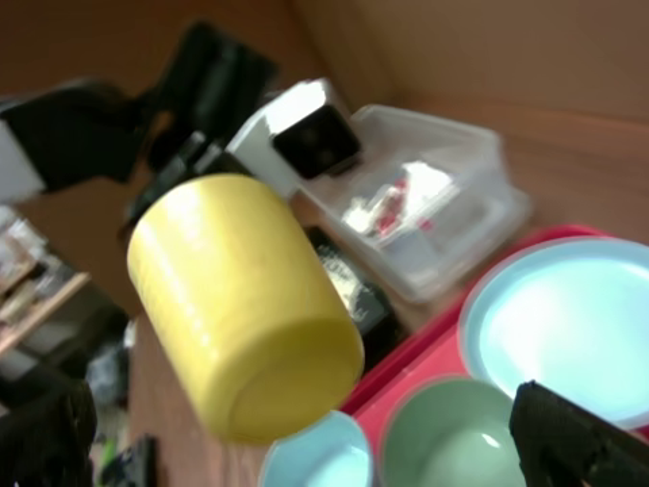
Work out how far the spot at pixel (6, 418) is from the camera's viewpoint. Answer in millimeters. A rough figure will do. Write numbers in words.
Seventy millimetres
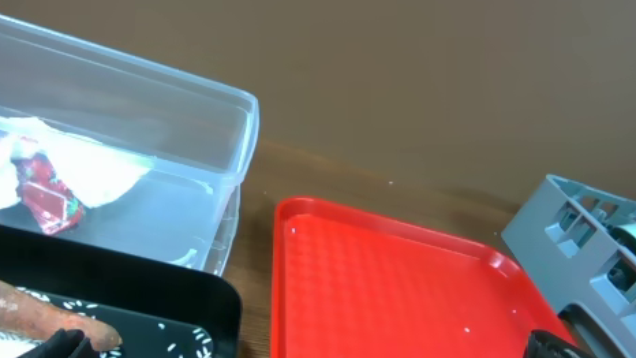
Work out how far the spot at pixel (395, 26) is from the camera's viewpoint. Answer in millimeters. A rough figure will do. Write numbers in words.
Five hundred sixty-one millimetres
